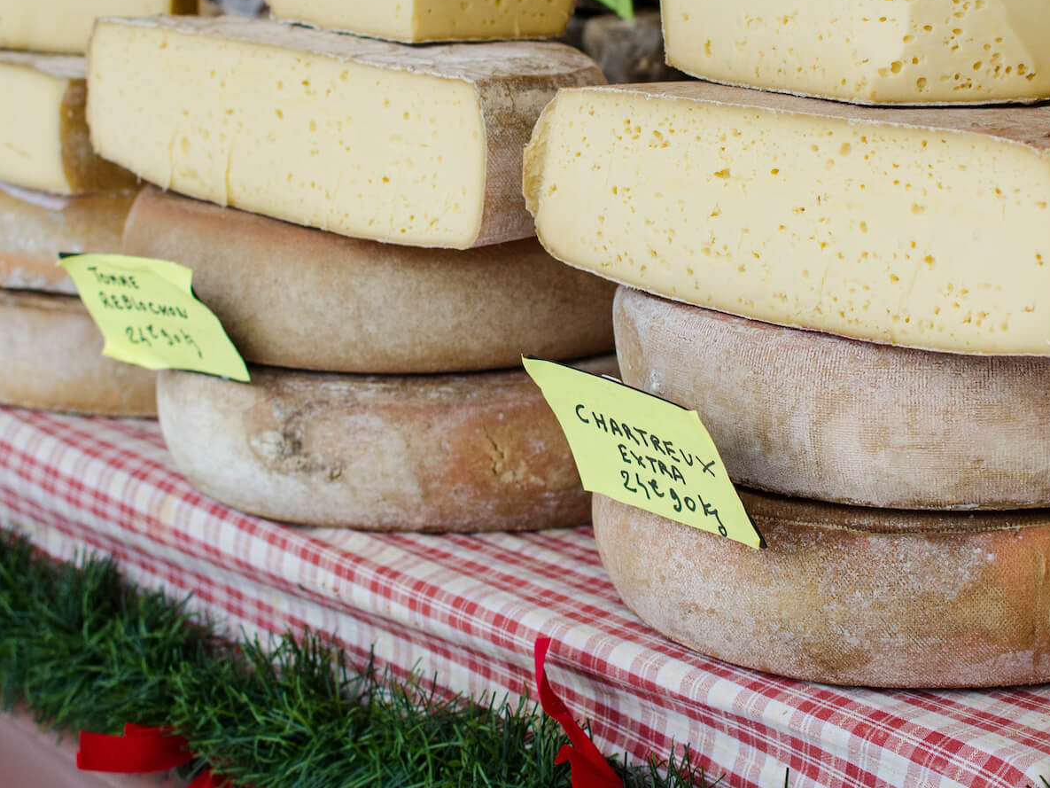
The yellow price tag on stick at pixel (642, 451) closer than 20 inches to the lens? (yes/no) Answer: no
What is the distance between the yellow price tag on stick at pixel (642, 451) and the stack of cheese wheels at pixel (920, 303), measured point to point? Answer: 5 inches
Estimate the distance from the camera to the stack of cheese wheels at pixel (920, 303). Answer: 34 inches
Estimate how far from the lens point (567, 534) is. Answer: 44 inches
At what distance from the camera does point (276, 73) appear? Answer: 42 inches
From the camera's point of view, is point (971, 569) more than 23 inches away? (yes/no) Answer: yes
